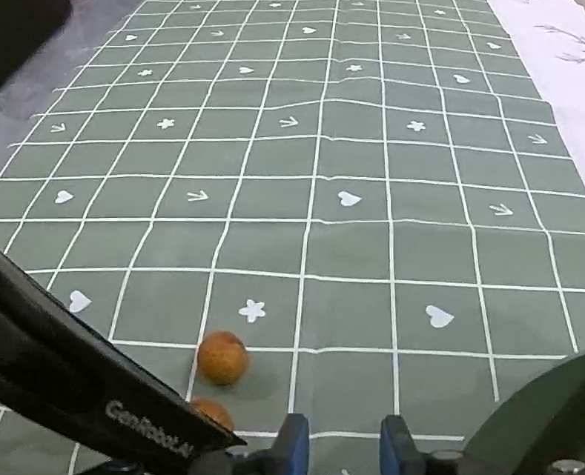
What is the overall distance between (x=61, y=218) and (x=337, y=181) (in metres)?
0.19

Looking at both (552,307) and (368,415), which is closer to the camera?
(368,415)

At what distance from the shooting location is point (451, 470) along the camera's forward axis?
0.09 meters

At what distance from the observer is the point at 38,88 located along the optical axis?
1446 millimetres

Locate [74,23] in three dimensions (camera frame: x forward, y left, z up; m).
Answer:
(1.831, 0.808, 0.797)

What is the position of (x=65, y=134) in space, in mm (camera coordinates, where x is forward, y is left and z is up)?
(437, 192, 89)

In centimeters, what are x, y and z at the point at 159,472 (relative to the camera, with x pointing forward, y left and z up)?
(12.8, 3.5, -5.8)

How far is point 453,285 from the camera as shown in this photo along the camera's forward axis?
29.8 cm

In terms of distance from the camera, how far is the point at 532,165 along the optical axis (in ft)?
1.26

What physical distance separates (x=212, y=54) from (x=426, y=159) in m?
0.26

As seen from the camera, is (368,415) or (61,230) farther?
(61,230)

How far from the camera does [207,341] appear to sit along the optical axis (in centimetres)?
25.5

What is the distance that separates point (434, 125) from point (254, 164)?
145 millimetres

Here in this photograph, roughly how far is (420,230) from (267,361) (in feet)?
0.42

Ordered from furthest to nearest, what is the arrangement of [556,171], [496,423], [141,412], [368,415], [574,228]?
1. [556,171]
2. [574,228]
3. [368,415]
4. [496,423]
5. [141,412]

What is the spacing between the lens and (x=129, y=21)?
0.62m

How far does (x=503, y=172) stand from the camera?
378 millimetres

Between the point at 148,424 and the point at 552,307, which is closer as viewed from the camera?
the point at 148,424

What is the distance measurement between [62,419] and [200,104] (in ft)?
1.26

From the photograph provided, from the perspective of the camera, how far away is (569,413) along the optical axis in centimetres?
17.7

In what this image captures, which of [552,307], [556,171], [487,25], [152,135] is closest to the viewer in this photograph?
[552,307]

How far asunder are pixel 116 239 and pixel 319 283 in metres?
0.13

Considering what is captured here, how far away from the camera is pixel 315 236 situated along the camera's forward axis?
330mm
